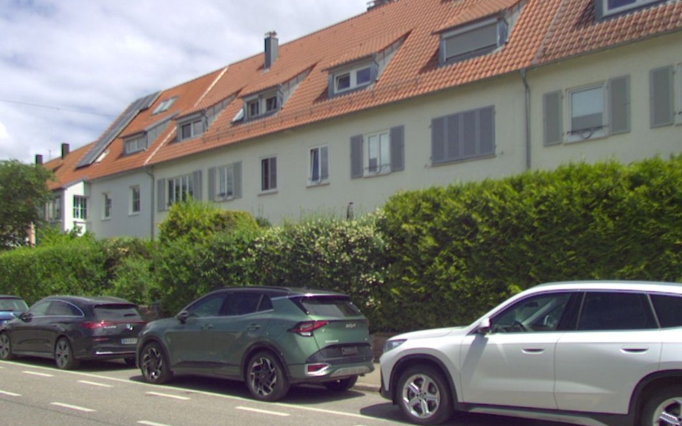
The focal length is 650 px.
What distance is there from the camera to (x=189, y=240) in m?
16.4

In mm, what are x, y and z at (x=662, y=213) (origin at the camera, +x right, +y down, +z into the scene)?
(4655, 20, 9785)

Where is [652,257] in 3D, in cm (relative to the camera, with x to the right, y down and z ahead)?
(455, 65, 982)

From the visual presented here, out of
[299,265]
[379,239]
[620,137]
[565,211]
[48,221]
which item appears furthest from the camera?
[48,221]

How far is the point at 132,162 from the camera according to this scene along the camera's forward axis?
112 ft

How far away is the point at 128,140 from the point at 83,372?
83.6 ft

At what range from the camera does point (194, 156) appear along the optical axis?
99.9ft

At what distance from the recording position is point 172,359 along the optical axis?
10.4m

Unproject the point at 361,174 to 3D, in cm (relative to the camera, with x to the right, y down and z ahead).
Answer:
(71, -132, 2381)

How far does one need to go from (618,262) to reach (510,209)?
1.91 meters

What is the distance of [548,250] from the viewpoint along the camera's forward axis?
10683 mm

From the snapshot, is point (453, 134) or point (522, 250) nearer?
point (522, 250)

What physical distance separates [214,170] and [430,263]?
62.6 ft

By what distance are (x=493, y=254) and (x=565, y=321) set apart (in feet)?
15.2

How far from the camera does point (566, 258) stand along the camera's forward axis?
10.5 meters

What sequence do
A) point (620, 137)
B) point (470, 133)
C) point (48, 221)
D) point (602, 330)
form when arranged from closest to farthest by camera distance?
point (602, 330) → point (620, 137) → point (470, 133) → point (48, 221)

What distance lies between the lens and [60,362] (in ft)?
40.6

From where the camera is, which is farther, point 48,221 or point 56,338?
point 48,221

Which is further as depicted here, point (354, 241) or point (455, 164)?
point (455, 164)

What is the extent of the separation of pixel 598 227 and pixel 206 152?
22.3 m

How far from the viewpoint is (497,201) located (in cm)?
1128

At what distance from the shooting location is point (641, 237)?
9.91 metres

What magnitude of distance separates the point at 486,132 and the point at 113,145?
2562cm
